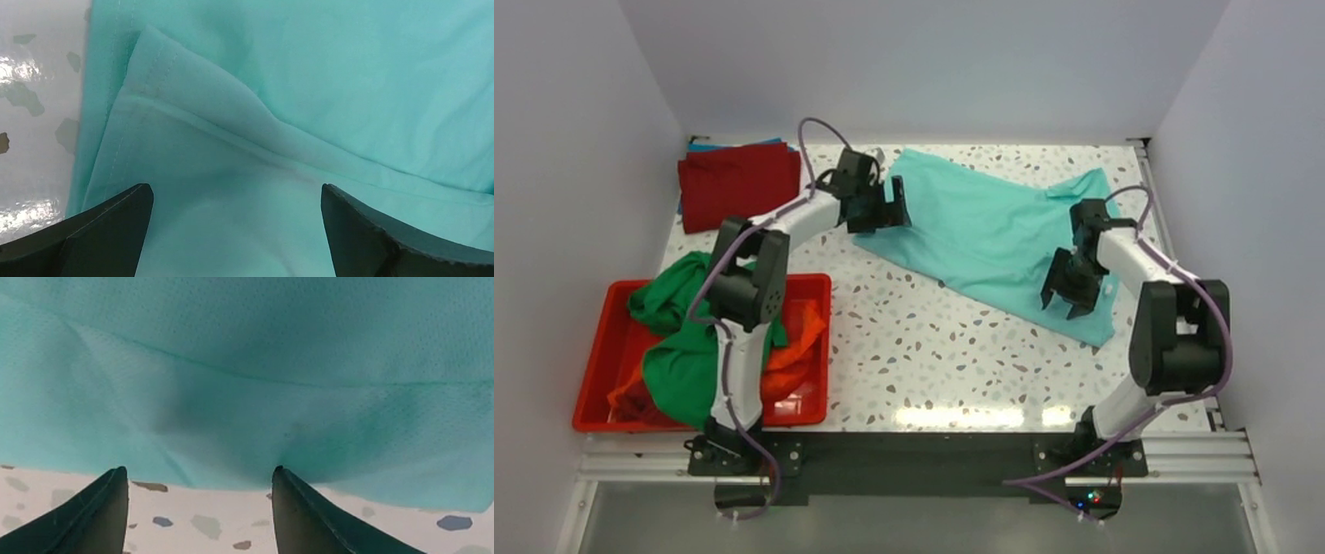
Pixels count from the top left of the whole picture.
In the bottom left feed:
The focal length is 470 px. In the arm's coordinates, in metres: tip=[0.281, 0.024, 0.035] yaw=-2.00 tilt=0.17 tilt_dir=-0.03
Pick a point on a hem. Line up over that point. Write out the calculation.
Hem: at (205, 387)
Spot straight below the gripper: (203, 433)
Offset right in the picture ~ 0.000 m
Offset up in the picture ~ 0.021 m
Picture right, in the arm's axes = (cos(yaw), sin(yaw)) = (cos(-2.00), sin(-2.00)) = (-0.416, -0.909)
Picture up, in the arm's axes = (-sin(yaw), cos(yaw)) = (0.909, -0.416)
Move = offset right * picture right + offset up * picture up = 0.000 * (-0.416, -0.909) + 0.021 * (0.909, -0.416) = (0.019, -0.009) m
Goal = tip + move = (0.281, 0.024) + (0.019, -0.009) = (0.300, 0.015) m
Distance to move = sqrt(0.019**2 + (-0.009)**2) = 0.021 m
Lined up already (within 0.02 m)? 0.021 >= 0.02, so no
